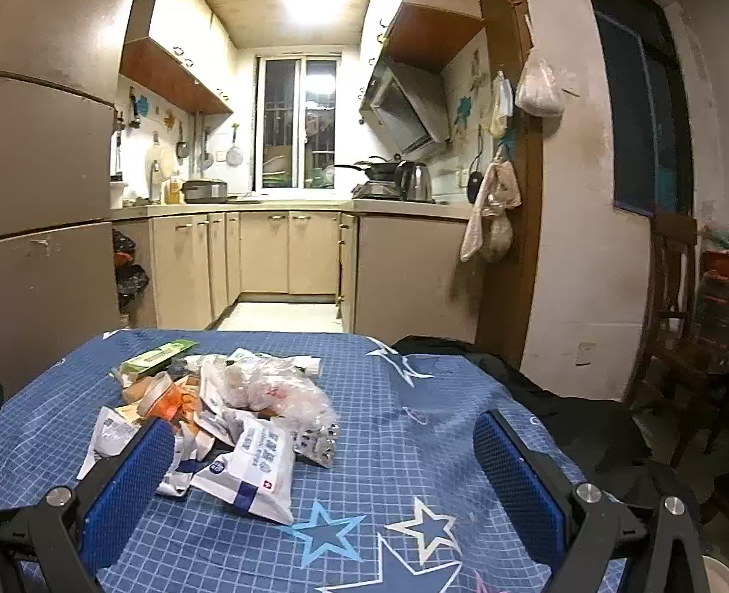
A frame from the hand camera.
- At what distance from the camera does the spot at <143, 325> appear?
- 1282 mm
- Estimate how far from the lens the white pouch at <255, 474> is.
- 263 mm
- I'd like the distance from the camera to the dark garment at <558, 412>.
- 1047 mm
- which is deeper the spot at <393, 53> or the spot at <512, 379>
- The spot at <393, 53>
